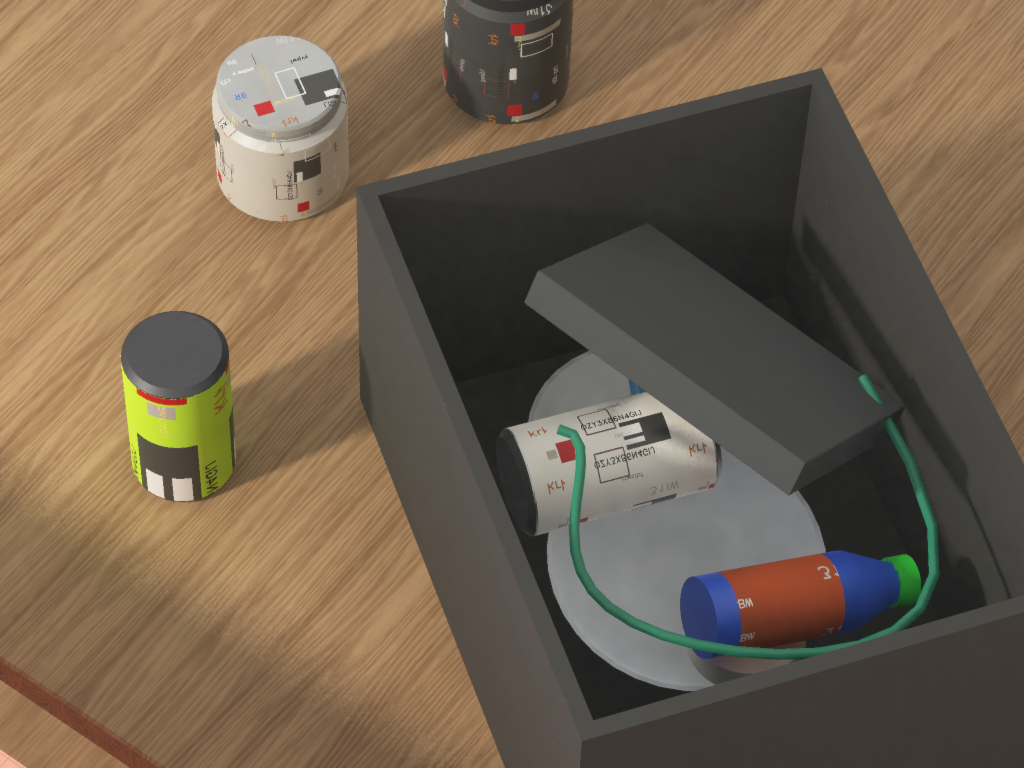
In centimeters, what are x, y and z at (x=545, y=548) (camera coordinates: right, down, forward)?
(2.1, 10.3, 231.9)

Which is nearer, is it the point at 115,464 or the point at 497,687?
the point at 497,687

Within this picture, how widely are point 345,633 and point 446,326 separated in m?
0.207

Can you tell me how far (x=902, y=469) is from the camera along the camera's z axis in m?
2.287

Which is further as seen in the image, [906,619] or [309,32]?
[309,32]

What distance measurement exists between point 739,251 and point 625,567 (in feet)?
0.819

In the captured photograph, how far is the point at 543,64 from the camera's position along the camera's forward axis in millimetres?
2472

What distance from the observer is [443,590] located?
7.465ft

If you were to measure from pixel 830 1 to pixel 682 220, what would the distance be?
12.99 inches

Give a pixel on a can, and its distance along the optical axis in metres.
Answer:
(179,405), 2.245 metres

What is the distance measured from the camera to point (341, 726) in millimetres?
2245

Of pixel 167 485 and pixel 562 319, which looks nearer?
pixel 562 319

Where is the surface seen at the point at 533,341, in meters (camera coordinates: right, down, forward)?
(0.014, -0.027, 2.382)

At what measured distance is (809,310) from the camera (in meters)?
2.389

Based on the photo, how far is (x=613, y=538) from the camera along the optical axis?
2.253m

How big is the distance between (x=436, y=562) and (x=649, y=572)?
133 mm

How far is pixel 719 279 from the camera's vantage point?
224.3 centimetres

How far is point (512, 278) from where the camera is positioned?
7.605 feet
